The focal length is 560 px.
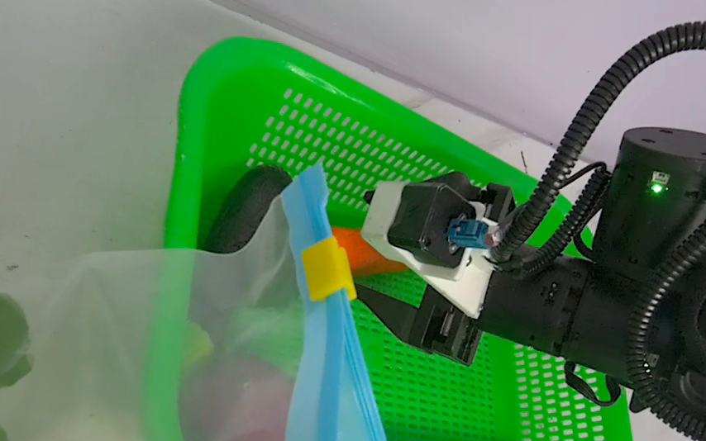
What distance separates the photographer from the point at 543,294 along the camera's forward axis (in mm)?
311

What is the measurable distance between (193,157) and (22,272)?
0.394ft

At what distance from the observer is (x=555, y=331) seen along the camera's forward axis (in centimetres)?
30.9

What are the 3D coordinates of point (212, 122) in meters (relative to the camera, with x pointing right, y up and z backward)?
(-0.081, 0.050, -0.333)

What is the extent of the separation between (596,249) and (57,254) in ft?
0.986

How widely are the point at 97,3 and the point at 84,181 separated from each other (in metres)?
0.126

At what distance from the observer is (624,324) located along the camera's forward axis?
28.9cm

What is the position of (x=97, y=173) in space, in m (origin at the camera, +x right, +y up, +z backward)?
(-0.160, 0.025, -0.353)

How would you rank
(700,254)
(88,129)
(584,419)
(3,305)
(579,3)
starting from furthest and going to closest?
(579,3) > (584,419) > (88,129) > (3,305) > (700,254)

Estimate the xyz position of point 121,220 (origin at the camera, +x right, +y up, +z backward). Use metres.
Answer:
(-0.145, -0.002, -0.350)

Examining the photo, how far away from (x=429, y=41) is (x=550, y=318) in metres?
0.330

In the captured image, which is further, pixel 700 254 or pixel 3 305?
pixel 3 305

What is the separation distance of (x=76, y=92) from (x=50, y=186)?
0.213 feet

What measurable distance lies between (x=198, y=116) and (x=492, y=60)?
383 millimetres

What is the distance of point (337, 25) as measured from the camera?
533mm

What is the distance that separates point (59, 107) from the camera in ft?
1.169

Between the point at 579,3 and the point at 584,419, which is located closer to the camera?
the point at 584,419

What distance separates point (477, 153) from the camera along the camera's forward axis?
43.2 cm

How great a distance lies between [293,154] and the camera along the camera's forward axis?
0.401m

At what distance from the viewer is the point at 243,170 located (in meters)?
0.396

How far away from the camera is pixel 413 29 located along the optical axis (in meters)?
0.548

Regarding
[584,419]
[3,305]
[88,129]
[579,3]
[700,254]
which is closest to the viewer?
[700,254]
